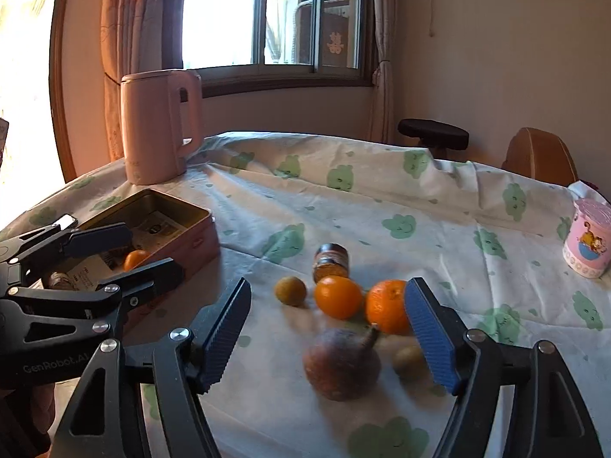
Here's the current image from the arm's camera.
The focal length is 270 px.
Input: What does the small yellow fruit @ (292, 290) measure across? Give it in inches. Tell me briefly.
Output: Width-wise, the small yellow fruit @ (292, 290) comes in at 1 inch.
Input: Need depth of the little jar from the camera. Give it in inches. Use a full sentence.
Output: The distance between the lens and the little jar is 9 inches.
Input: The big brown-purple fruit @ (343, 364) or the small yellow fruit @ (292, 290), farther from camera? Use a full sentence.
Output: When the big brown-purple fruit @ (343, 364) and the small yellow fruit @ (292, 290) are compared by camera distance, the farther is the small yellow fruit.
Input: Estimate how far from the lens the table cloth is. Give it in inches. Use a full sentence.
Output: The table cloth appears at a camera distance of 13 inches.
